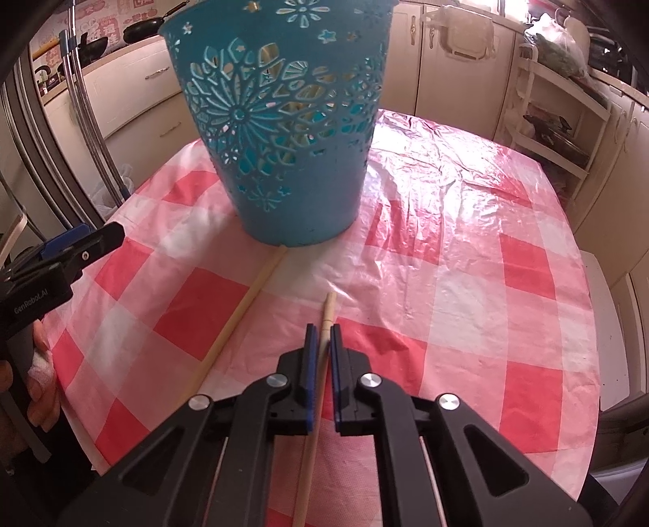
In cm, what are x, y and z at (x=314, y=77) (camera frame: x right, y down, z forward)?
(-0.4, -7.9, 7.8)

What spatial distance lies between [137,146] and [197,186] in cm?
105.2

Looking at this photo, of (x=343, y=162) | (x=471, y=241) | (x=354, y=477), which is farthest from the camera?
(x=471, y=241)

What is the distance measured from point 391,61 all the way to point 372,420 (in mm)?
1140

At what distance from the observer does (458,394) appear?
10.6cm

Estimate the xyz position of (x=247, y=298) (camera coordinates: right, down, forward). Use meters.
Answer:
(-0.046, 0.016, 0.145)

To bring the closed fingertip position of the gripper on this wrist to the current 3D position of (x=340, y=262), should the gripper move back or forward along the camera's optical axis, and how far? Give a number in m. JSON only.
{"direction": "forward", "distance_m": 0.033}

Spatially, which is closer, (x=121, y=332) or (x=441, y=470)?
(x=441, y=470)

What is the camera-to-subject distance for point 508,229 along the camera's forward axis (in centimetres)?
17.4

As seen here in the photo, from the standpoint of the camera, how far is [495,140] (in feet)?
2.447

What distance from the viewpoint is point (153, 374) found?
0.117m

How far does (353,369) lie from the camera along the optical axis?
0.088m

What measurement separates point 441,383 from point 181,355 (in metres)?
0.147

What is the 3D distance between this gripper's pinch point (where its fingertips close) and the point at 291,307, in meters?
0.029

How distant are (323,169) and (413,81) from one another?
3.367 ft

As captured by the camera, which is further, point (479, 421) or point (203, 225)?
point (203, 225)

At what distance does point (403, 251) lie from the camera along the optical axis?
16.4 cm

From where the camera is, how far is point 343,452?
94mm

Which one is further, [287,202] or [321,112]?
[287,202]

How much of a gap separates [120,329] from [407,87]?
1149 mm

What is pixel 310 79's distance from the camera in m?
0.079

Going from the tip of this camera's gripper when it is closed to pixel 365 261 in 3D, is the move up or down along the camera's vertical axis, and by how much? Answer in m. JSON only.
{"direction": "up", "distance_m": 0.043}

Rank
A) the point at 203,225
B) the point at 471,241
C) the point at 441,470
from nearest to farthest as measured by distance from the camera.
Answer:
1. the point at 441,470
2. the point at 471,241
3. the point at 203,225

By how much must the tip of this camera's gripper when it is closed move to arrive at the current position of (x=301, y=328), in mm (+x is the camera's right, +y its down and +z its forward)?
(-14, -5, 6)

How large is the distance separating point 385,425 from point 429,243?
0.140m

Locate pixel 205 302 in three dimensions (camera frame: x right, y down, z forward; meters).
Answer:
(-0.076, 0.020, 0.147)

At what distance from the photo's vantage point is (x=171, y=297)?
15.0 centimetres
